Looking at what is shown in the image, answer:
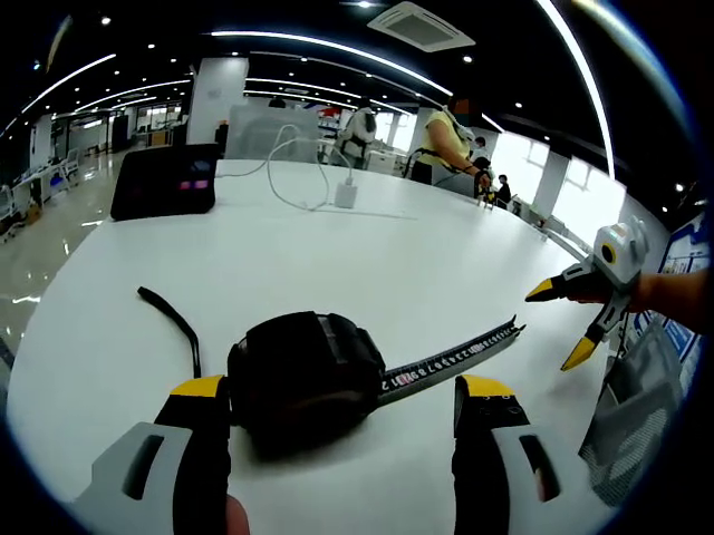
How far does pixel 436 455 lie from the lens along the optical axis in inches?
5.05

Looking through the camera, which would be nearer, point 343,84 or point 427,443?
point 427,443

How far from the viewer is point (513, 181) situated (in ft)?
15.288

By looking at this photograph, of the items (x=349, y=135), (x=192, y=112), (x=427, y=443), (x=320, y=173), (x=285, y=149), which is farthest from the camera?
(x=192, y=112)

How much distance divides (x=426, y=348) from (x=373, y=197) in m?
0.537

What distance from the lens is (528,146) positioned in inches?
158.65

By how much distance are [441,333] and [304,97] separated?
696.0 centimetres

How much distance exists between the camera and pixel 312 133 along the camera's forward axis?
1083mm

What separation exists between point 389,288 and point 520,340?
8.28 inches

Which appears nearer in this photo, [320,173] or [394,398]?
[394,398]

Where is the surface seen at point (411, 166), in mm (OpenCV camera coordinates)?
(420, -715, 1479)

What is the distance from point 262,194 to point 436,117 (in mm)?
1374

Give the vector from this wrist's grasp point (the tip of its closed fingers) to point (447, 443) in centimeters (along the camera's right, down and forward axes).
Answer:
(7.4, 7.9, 2.2)

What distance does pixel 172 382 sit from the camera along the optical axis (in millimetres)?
128

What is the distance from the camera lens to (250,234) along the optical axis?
1.117 ft

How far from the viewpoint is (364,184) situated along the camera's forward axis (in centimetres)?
81.5

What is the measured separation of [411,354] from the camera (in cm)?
21.4

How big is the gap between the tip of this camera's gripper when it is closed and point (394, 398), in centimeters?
7.5

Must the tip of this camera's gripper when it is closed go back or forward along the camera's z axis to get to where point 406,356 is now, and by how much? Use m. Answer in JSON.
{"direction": "forward", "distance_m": 0.097}

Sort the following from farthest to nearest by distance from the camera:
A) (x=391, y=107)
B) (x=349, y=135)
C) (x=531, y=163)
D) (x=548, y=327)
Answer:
(x=391, y=107), (x=531, y=163), (x=349, y=135), (x=548, y=327)

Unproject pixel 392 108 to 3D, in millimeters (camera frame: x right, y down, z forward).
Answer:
(1158, -4472, 5337)

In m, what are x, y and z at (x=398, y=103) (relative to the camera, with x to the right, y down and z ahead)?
(1.369, -4.714, 5.324)

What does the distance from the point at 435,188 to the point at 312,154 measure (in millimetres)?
713

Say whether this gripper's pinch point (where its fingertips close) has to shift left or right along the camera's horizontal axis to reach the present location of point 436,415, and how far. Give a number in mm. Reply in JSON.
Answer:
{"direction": "right", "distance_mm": 69}

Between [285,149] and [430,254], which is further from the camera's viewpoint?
[285,149]

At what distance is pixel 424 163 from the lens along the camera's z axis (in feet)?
4.596

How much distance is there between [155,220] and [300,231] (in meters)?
0.281
